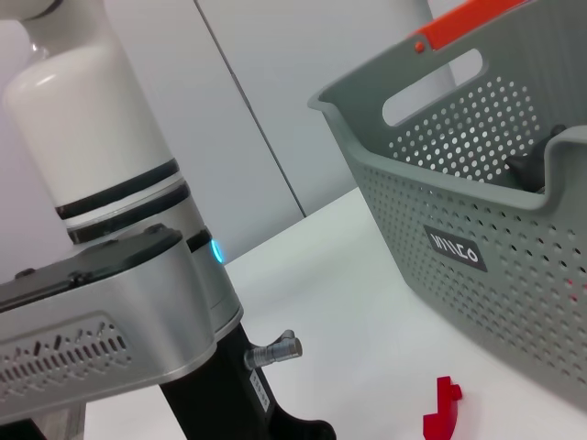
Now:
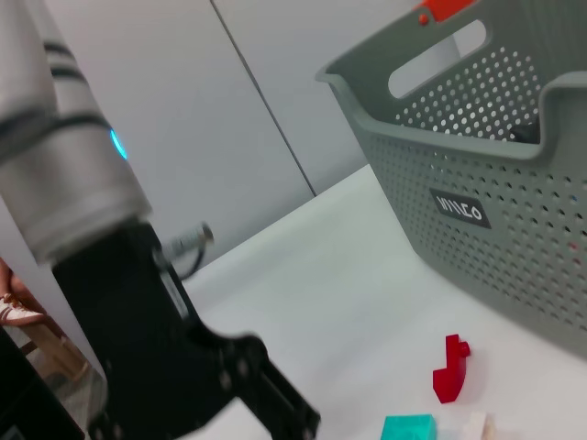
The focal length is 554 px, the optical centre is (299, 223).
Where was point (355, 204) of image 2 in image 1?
[345, 229]
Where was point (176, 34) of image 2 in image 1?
[167, 51]
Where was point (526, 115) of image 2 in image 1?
[522, 146]
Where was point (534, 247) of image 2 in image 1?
[532, 295]
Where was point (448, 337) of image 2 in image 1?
[439, 379]
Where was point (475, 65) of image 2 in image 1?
[471, 94]
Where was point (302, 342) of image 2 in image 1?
[287, 375]
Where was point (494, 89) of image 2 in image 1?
[490, 119]
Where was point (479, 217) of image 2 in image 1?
[475, 259]
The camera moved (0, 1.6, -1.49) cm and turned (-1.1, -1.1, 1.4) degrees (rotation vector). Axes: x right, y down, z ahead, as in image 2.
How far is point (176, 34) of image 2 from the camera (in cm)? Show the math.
In image 1: (167, 51)
Lens distortion: small
With the camera's turn undone = (167, 51) rotated by (1.1, 1.1, -1.4) degrees = (173, 43)
Shift in y = 43 - 34 = 9 px, too small to triangulate
Depth by eye ≈ 69.1 cm
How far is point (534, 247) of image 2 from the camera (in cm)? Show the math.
In image 1: (532, 295)
Lens distortion: small
With the camera's turn undone = (532, 295) rotated by (1.1, 1.1, -1.4) degrees = (546, 279)
Shift in y = 279 - 247 = 32 px
Pixels from centre = 279 - 223 = 56 px
Depth = (focal length × move down - pixels from centre × move ahead) / shift = (554 × 1.6 - 56 × (-1.49)) / 32 = (886.4 - (-83.44)) / 32 = 969.84 / 32 = 30.3 cm
